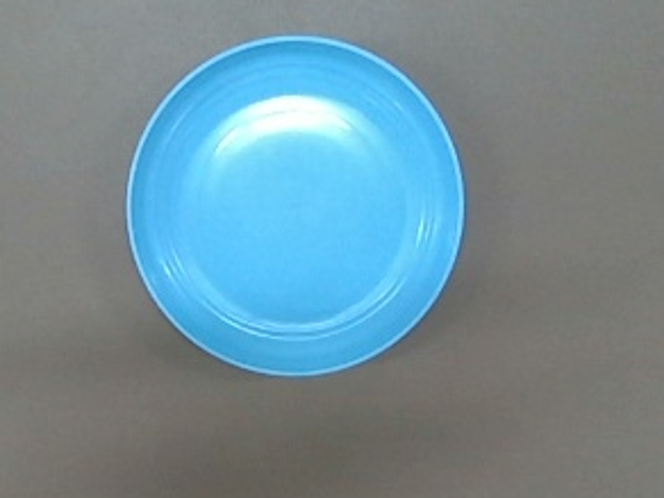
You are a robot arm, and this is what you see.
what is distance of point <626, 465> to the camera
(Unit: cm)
58.6 centimetres.
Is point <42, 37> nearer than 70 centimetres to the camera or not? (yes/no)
Yes.
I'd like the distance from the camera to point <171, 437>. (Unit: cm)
56.0 centimetres.
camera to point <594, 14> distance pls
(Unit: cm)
54.5 centimetres.
